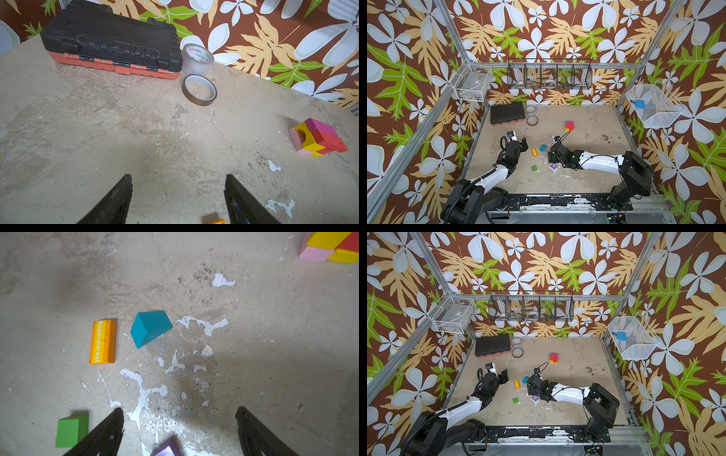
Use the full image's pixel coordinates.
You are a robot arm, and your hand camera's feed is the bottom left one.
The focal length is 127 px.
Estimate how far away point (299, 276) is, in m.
0.165
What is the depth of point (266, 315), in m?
0.161
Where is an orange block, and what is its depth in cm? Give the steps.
Location: (103, 341)
Edge pixels: (101, 363), (104, 320)
Apparent size = sqrt((104 - 101)^2 + (363 - 320)^2) = 43 px
Real size ≈ 5.7 cm
Depth = focal length * real size / apparent size = 127 * 5.7 / 43 = 16.8 cm
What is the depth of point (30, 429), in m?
0.179
